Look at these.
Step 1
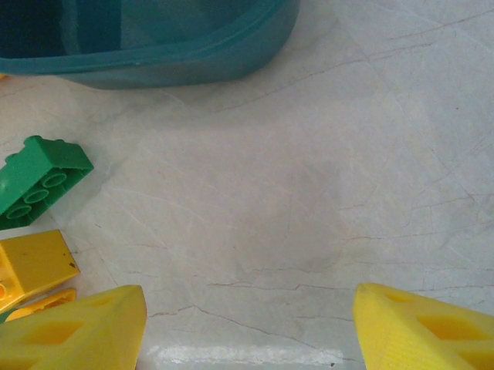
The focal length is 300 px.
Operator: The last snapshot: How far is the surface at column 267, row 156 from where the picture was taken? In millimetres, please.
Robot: About 163mm.
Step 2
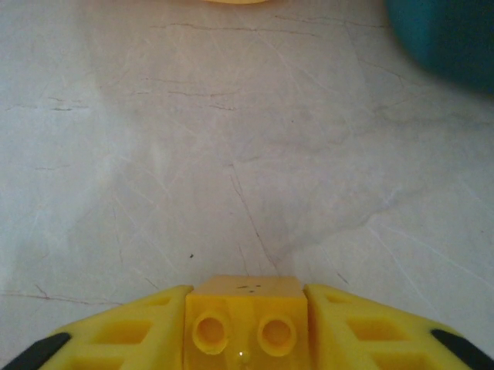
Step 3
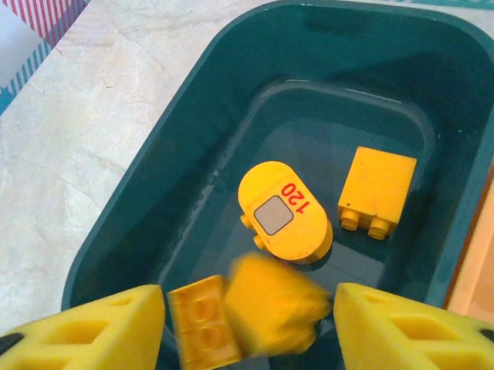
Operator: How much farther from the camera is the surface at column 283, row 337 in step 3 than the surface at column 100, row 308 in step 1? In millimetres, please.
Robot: 67mm.
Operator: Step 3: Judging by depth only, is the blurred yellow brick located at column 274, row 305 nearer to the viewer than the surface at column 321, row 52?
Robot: Yes.
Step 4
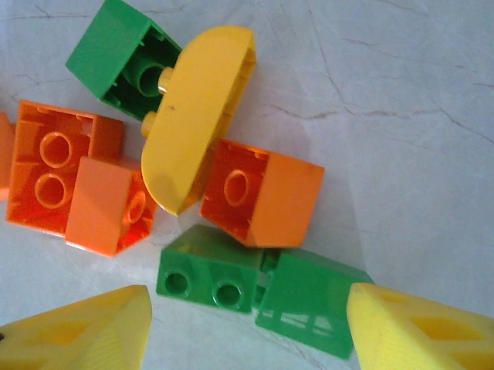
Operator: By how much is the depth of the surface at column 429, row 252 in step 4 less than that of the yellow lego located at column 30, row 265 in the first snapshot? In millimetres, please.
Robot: 41mm.
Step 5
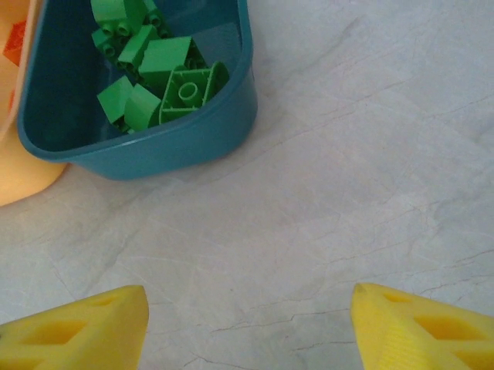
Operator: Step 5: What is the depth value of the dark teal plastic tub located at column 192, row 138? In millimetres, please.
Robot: About 178mm.
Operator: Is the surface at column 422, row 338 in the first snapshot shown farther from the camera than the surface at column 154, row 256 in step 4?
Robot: No.
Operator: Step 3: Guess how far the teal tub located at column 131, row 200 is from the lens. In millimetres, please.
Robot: About 181mm.
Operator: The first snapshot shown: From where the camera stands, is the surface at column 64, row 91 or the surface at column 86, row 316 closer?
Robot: The surface at column 86, row 316.
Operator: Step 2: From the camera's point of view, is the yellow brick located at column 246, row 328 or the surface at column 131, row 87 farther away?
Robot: The surface at column 131, row 87.
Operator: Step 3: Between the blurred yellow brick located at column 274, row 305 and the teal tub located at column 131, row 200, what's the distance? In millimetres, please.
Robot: About 101mm.
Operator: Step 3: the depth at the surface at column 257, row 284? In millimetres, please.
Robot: About 166mm.
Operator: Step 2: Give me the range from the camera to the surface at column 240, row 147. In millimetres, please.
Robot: About 122mm.
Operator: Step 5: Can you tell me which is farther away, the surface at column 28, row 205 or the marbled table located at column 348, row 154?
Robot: The surface at column 28, row 205.
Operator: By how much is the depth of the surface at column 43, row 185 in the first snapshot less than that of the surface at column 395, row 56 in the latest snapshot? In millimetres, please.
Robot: 46mm.
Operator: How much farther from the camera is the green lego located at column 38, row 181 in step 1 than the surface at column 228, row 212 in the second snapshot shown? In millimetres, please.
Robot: 50mm.
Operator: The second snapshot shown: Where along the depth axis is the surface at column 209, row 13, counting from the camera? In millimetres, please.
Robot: About 132mm.
